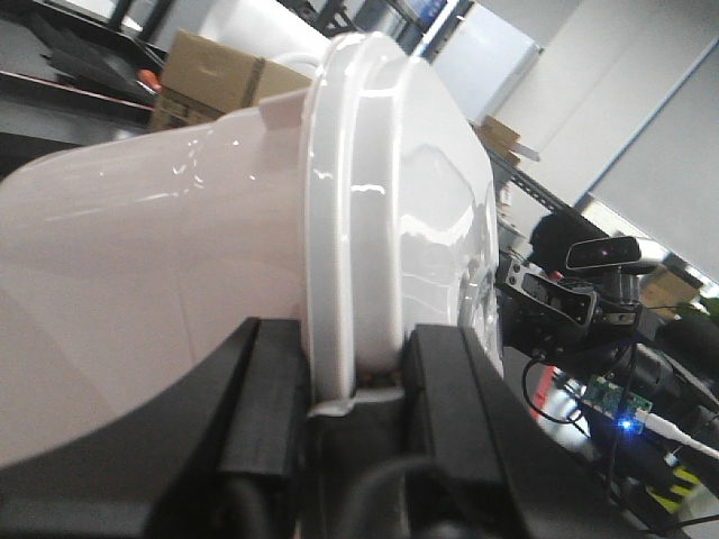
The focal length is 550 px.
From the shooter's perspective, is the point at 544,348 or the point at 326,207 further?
the point at 544,348

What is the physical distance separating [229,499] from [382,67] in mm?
100

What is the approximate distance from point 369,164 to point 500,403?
0.172 feet

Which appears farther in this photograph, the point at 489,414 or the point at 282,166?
the point at 282,166

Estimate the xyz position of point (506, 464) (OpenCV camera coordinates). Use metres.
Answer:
(0.022, 0.029, 0.075)

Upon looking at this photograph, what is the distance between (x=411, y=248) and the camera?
0.410 ft

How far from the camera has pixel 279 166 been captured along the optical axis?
0.137 metres

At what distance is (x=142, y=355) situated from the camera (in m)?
0.153

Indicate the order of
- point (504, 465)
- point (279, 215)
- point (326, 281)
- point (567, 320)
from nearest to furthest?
point (504, 465) → point (326, 281) → point (279, 215) → point (567, 320)

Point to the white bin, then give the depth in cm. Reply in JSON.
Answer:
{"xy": [169, 258], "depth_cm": 15.1}

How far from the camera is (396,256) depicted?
11.2cm

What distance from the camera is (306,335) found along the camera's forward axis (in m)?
0.105

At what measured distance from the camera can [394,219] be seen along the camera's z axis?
11.3 centimetres

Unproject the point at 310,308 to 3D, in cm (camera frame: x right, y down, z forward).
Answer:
(-0.6, 1.1, 10.5)

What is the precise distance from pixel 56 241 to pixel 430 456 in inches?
5.15

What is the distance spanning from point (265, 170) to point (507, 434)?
0.086 meters

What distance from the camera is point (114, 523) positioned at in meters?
0.055

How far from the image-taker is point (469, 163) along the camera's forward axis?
0.185 meters
